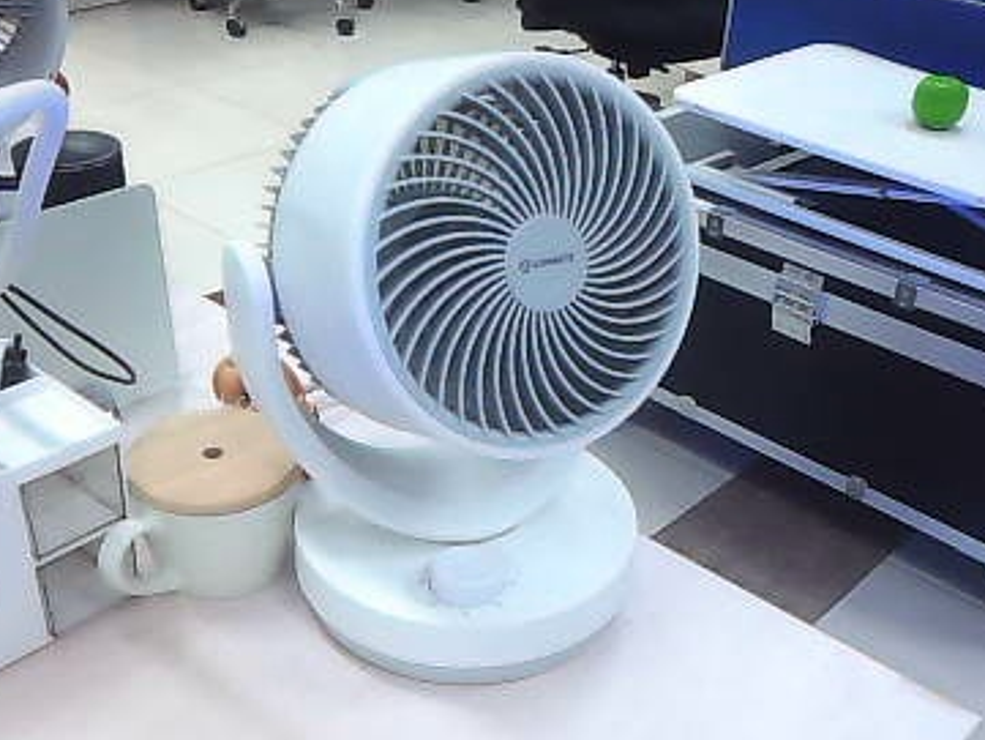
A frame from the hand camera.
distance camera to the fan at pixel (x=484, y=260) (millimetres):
580
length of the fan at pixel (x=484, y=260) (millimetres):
326
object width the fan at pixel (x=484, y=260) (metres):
0.225
